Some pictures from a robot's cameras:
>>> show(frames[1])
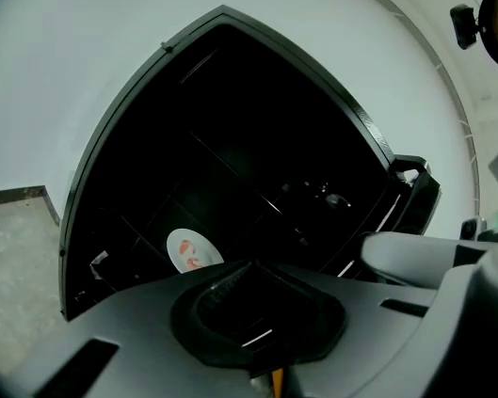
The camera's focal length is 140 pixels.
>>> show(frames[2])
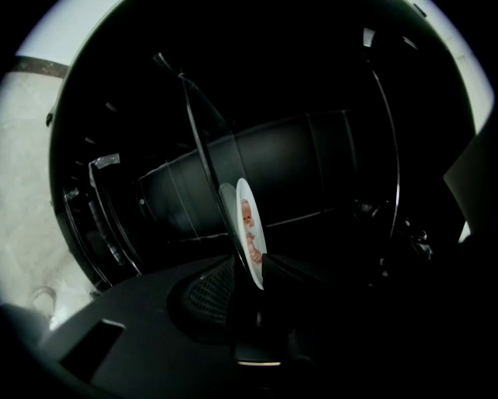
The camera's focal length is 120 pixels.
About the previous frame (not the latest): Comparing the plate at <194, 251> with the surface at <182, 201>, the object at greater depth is the surface at <182, 201>.
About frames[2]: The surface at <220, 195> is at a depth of 4in.
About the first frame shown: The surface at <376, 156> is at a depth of 6in.
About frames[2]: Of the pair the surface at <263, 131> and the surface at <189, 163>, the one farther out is the surface at <189, 163>.
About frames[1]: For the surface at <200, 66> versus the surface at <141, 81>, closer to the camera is the surface at <141, 81>.
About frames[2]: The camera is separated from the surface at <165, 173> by 13in.
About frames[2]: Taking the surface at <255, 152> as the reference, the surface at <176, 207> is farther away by 3in.
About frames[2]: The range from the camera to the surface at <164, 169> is 13in.
